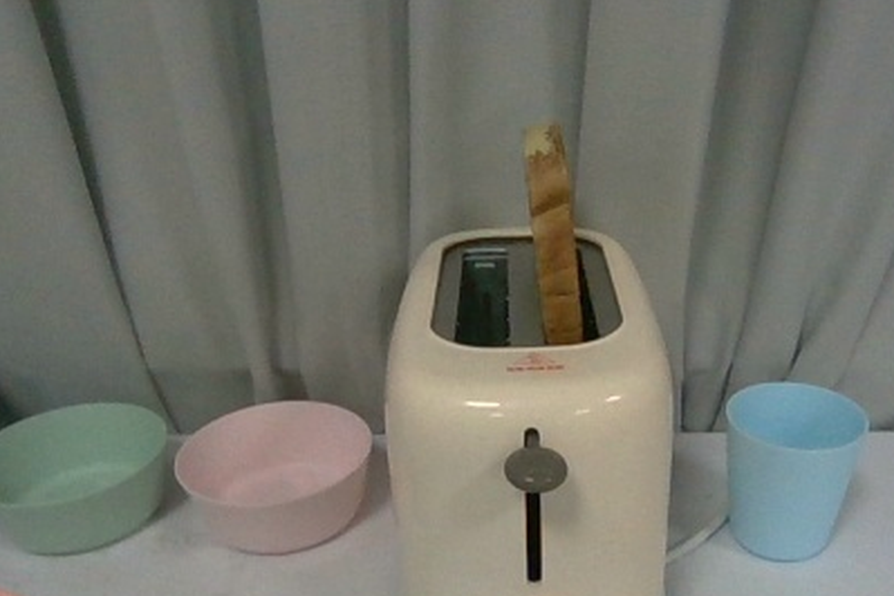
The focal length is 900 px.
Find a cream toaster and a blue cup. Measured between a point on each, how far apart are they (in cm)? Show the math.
Cream toaster: at (529, 447), depth ≈ 35.0 cm
Blue cup: at (774, 485), depth ≈ 48.1 cm
Offset across the image ≈ 13.8 cm
Depth offset = 48.1 - 35.0 = 13.1 cm
Distance = sqrt(offset across the image^2 + depth offset^2) = sqrt(13.8^2 + 13.1^2) = 19.0 cm
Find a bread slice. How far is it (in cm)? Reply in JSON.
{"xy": [550, 182], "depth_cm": 40.2}
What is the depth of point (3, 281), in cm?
55.3
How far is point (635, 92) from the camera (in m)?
0.473
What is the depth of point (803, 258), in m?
0.531
